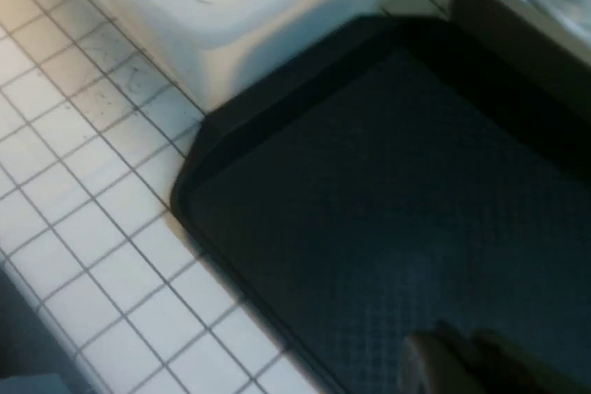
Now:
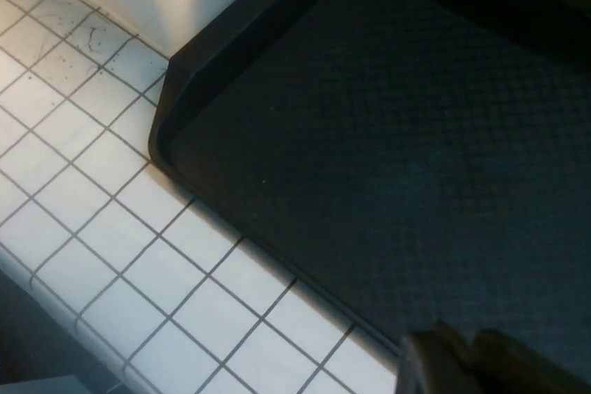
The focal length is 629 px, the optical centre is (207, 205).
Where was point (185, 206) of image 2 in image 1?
[195, 258]
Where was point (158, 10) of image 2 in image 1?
[200, 72]
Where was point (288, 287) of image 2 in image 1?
[282, 352]
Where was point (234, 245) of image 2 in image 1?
[236, 304]
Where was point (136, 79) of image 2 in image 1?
[168, 126]
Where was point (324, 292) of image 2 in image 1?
[316, 365]
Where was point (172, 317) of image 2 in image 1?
[168, 365]
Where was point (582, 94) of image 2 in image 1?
[588, 211]
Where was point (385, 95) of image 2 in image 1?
[401, 181]
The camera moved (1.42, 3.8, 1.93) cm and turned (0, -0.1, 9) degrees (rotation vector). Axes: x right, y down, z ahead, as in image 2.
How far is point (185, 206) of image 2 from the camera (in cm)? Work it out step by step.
In image 1: (195, 258)
Lens distortion: small
Corrected for the turn = (195, 258) rotated by (0, 0.1, -9) degrees = (205, 259)
Parallax in y = 259 - 206 = 53 px
Pixels from centre = 259 - 205 = 54 px
Depth = (focal length × move down - pixels from centre × move ahead) / parallax = (629 × 3.8 - 54 × 1.93) / 53 = (2390.2 - 104.22) / 53 = 2285.98 / 53 = 43.1 cm
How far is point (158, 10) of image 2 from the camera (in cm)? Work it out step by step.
In image 1: (200, 72)
Lens distortion: small
Corrected for the turn = (200, 72) rotated by (0, 0.1, -9) degrees = (180, 75)
Parallax in y = 75 - 10 = 65 px
Pixels from centre = 75 - 205 = -130 px
Depth = (focal length × move down - pixels from centre × move ahead) / parallax = (629 × 3.8 - (-130) × 1.93) / 65 = (2390.2 - (-250.9)) / 65 = 2641.1 / 65 = 40.6 cm
